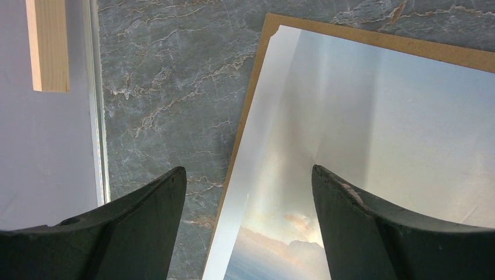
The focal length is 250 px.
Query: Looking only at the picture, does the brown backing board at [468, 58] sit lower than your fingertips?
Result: no
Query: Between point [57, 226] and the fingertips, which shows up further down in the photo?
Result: point [57, 226]
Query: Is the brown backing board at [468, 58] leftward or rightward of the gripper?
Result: right
